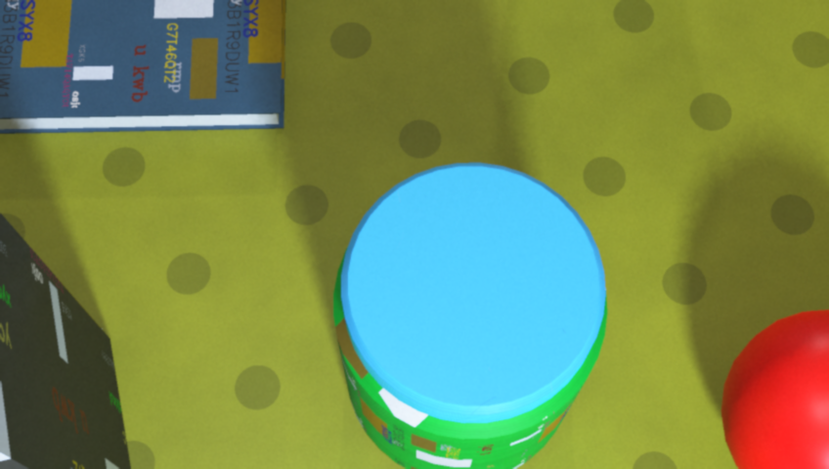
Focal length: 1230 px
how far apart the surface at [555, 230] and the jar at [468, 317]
roughly 36 millimeters

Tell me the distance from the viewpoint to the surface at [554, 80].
roughly 488 millimeters

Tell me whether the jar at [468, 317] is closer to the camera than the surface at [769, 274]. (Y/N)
Y

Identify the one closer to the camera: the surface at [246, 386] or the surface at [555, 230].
the surface at [555, 230]

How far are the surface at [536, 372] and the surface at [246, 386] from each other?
roughly 145 millimeters

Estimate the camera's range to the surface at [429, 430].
roughly 351 millimeters

